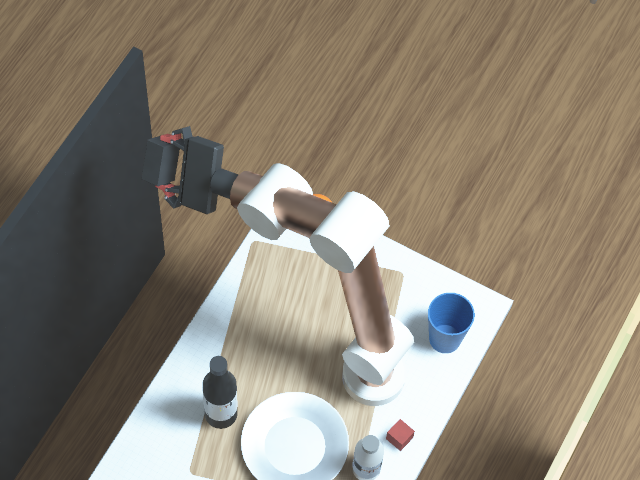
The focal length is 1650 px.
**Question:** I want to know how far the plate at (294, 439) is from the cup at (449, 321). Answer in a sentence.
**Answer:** A string stretched from the plate at (294, 439) to the cup at (449, 321) would measure 0.37 m.

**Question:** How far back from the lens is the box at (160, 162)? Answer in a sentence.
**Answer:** The distance from the camera to the box at (160, 162) is 2.87 m.

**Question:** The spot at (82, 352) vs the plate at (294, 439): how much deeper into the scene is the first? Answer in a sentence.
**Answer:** The front-to-back separation from the plate at (294, 439) back to the spot at (82, 352) is 0.63 m.

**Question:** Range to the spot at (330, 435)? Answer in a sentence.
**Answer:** The camera is separated from the spot at (330, 435) by 2.98 m.

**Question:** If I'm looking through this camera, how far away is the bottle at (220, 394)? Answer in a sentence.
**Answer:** Seen from the camera, the bottle at (220, 394) lies at a depth of 2.85 m.

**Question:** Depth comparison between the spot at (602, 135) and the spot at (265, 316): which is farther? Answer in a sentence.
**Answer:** Of the spot at (602, 135) and the spot at (265, 316), the one with the larger depth is the spot at (602, 135).

